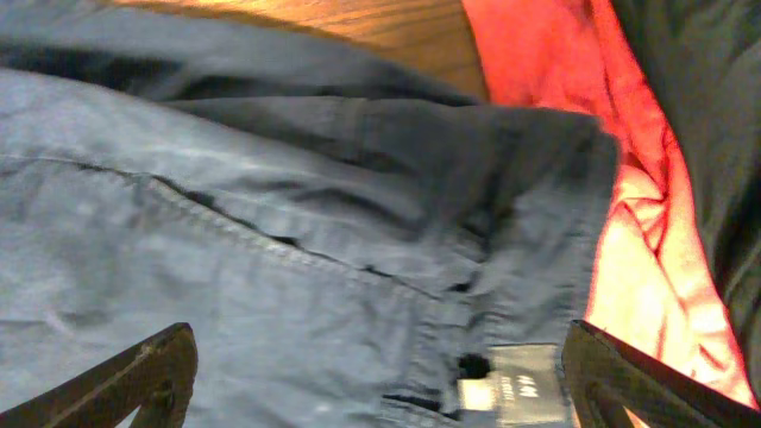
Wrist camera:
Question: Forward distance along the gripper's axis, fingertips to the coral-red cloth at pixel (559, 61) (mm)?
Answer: 130 millimeters in the pointing direction.

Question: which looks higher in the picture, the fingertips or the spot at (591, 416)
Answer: The fingertips are higher in the picture.

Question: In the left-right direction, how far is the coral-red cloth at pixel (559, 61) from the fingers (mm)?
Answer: I'd say 88 millimeters right.

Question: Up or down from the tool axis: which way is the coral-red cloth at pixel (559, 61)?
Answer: Move the gripper up.

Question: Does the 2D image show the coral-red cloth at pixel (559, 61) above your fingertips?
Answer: Yes.

